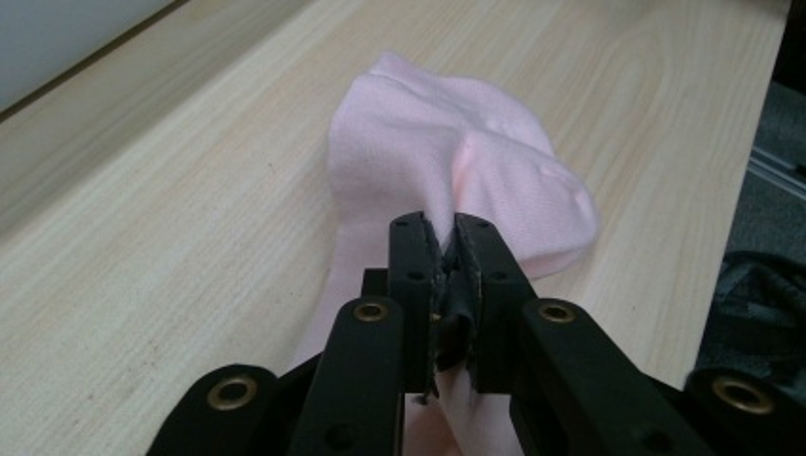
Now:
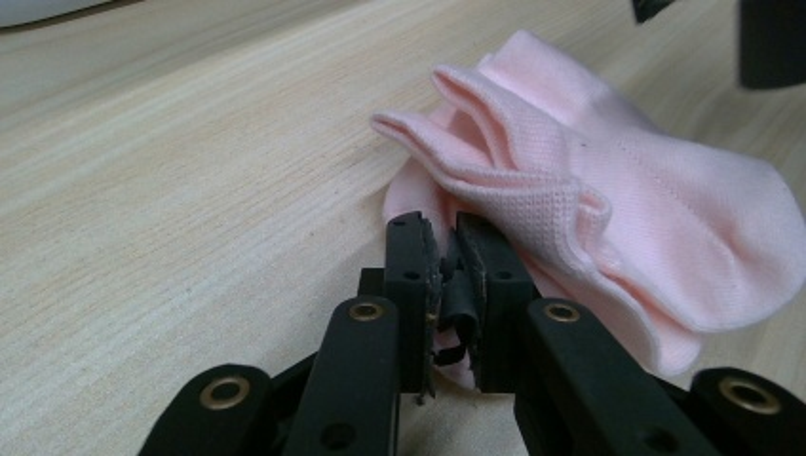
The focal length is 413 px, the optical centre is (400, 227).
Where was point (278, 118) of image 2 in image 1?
[34, 355]
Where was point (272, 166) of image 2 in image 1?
[28, 429]
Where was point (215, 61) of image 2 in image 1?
out of view
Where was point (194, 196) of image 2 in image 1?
out of view
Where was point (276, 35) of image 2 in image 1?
[28, 223]
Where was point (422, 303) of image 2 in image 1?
on the gripper
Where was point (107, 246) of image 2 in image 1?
out of view
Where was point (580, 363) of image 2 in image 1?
on the gripper
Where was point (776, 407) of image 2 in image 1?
on the gripper
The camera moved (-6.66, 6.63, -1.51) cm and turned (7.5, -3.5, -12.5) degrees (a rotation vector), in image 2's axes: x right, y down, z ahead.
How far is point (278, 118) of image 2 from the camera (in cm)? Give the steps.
Match in image 1: (34, 355)
Lens distortion: small
Without the rotation = (34, 355) rotated by (-7.5, 3.5, 12.5) degrees = (41, 328)
Disparity in x = 41 - 278 = -237 px
Pixels from centre = 41 - 400 = -359 px
Depth = (focal length × move right - pixels from centre × move ahead) / disparity = (413 × (-6.66) - (-359) × (-1.51)) / (-237) = (-2750.58 - 542.09) / (-237) = -3292.67 / (-237) = 13.9 cm
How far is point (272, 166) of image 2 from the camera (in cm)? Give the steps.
Match in image 1: (28, 429)
Lens distortion: small
Without the rotation = (28, 429) rotated by (-7.5, 3.5, 12.5) degrees = (11, 400)
Disparity in x = 11 - 272 = -261 px
Pixels from centre = 11 - 400 = -389 px
Depth = (focal length × move right - pixels from centre × move ahead) / disparity = (413 × (-6.66) - (-389) × (-1.51)) / (-261) = (-2750.58 - 587.39) / (-261) = -3337.97 / (-261) = 12.8 cm
